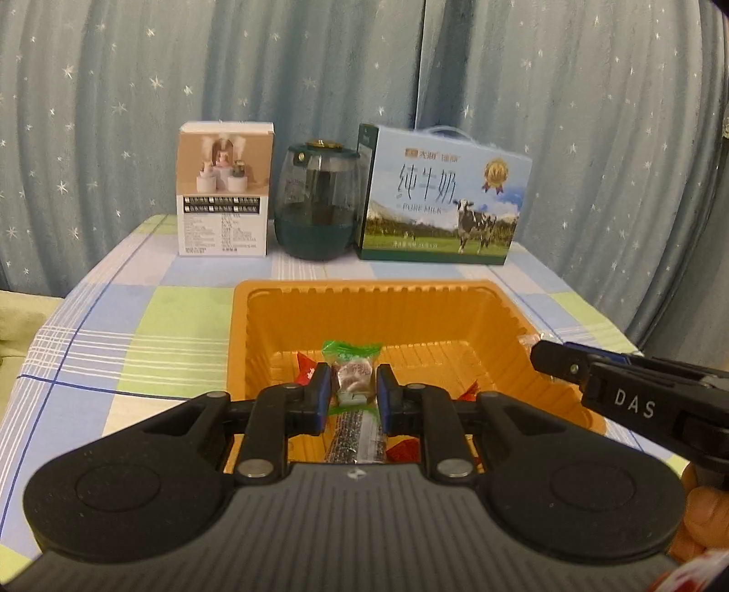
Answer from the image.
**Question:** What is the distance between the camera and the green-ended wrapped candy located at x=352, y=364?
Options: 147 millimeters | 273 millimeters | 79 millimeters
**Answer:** 147 millimeters

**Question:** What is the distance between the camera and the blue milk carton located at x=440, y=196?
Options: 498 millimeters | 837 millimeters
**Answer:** 498 millimeters

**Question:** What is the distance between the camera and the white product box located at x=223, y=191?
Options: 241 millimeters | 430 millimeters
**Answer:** 430 millimeters

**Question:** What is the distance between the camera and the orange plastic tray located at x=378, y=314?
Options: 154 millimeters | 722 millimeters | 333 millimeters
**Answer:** 333 millimeters

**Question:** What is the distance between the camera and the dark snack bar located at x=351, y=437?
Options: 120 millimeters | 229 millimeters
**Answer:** 229 millimeters

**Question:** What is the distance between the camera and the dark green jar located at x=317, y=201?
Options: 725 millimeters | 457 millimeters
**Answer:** 457 millimeters

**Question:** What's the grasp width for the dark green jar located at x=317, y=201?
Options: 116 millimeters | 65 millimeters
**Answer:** 116 millimeters

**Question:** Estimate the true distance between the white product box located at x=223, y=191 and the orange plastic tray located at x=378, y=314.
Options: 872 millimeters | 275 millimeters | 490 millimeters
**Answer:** 275 millimeters

